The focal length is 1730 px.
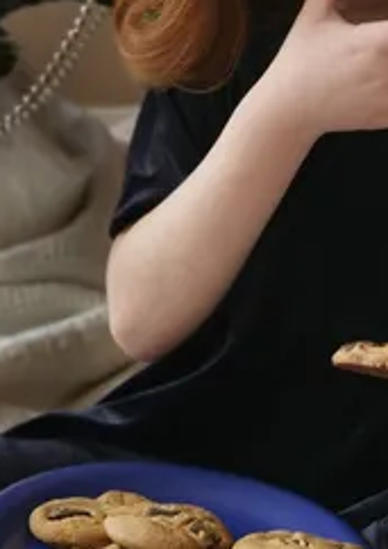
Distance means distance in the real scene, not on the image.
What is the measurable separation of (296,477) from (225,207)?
6.6 inches

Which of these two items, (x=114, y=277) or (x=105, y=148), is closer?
(x=114, y=277)

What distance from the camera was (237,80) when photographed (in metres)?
0.96

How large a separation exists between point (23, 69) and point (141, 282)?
60 centimetres

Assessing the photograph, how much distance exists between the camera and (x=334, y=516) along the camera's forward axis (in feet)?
2.93

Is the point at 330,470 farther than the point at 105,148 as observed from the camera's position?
No

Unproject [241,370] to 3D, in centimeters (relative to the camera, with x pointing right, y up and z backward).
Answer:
(3, -5, -96)

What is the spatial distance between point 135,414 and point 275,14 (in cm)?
24

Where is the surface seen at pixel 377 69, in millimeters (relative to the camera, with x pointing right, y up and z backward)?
(89, 99, -833)

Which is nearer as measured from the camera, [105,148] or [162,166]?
[162,166]

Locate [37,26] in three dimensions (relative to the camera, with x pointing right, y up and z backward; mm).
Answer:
(-165, 261, -1822)

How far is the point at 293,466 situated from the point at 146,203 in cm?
17

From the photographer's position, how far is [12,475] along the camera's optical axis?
0.94 m

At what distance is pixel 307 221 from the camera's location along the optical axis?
3.07ft

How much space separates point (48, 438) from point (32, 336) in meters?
0.37

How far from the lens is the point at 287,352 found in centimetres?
95

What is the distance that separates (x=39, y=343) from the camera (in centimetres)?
134

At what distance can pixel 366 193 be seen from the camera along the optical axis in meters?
0.92

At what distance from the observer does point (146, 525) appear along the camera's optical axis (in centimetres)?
83

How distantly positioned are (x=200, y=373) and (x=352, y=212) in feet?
0.41

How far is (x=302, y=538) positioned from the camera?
2.72ft
